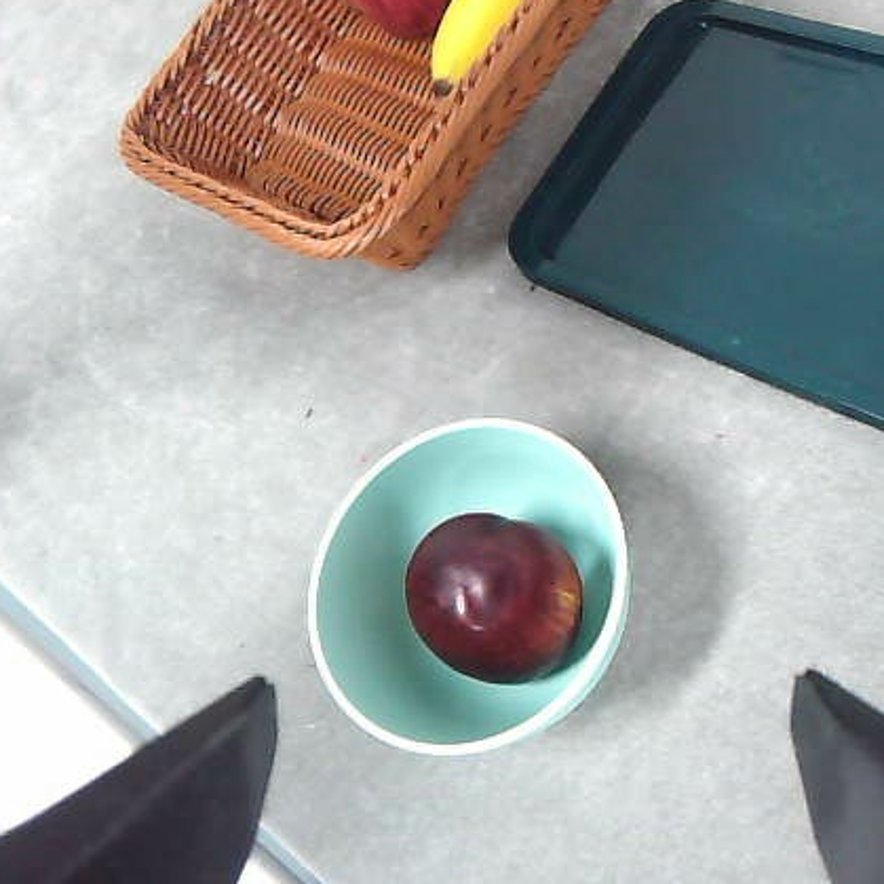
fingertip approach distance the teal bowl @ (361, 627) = 8.3 inches
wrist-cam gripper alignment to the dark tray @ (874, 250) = right 5.3 inches and up 0.7 inches
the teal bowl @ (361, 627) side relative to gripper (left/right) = left
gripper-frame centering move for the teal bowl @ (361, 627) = left 2.6 inches and down 4.4 inches
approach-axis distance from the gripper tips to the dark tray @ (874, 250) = 11.1 inches
